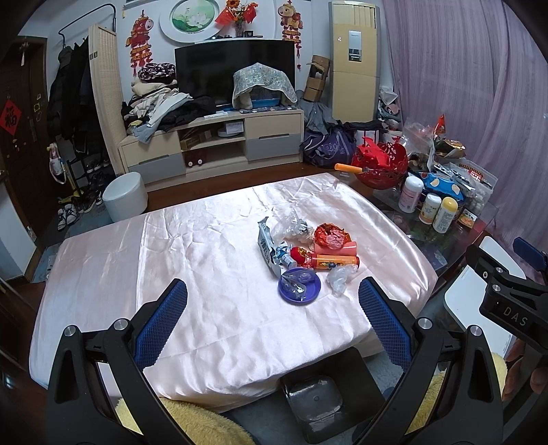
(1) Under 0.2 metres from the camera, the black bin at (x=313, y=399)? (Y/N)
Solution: N
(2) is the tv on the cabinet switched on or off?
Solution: it looks switched off, since the screen is dark.
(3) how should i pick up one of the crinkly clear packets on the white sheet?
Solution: pinch it gently by an edge
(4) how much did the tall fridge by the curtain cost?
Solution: can't tell from the photo
